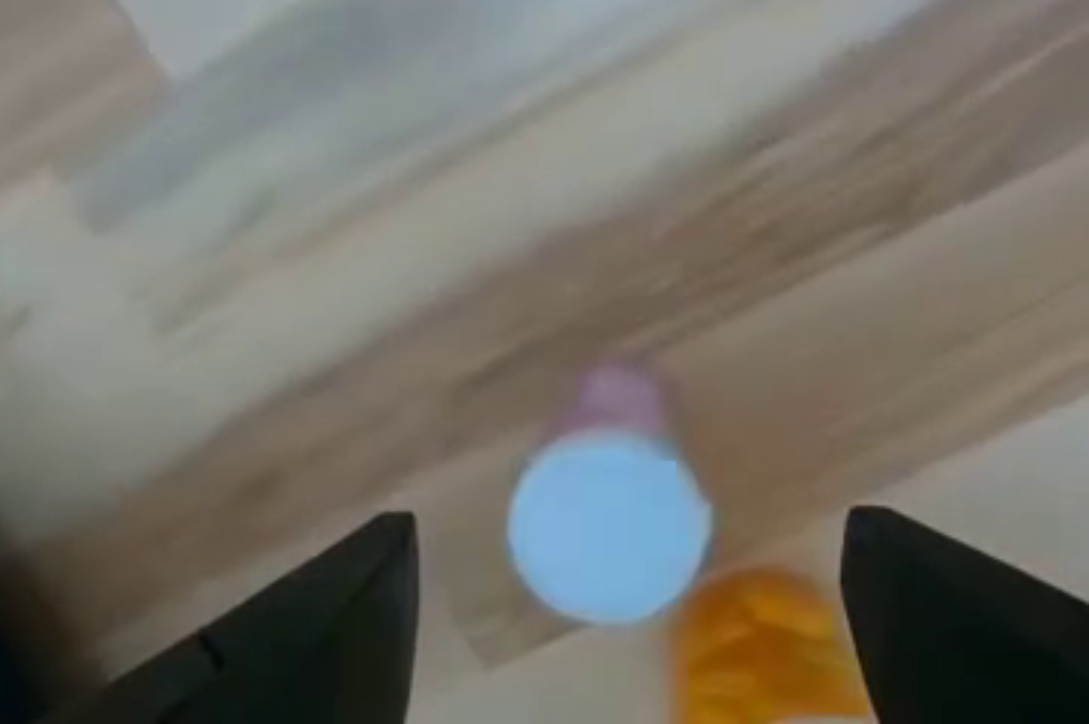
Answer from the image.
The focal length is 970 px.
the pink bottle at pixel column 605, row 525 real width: 2.6 cm.
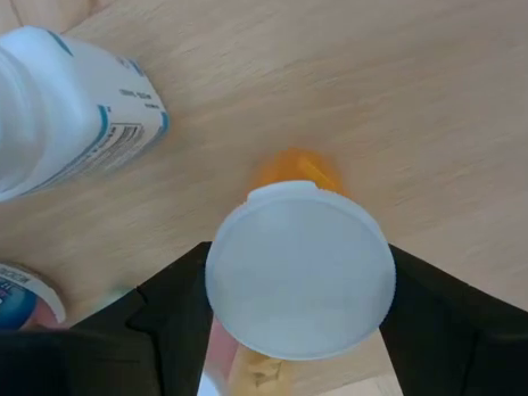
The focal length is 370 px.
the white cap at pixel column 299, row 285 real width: 4.3 cm.
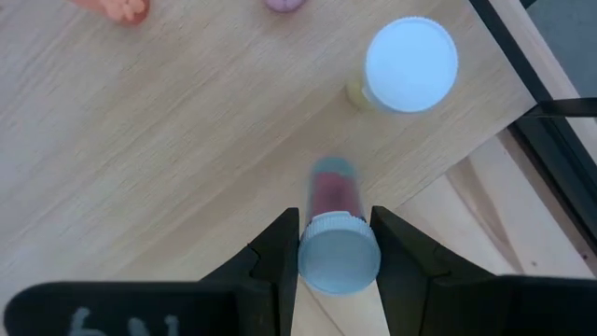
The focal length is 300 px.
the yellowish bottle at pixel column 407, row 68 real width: 2.6 cm.
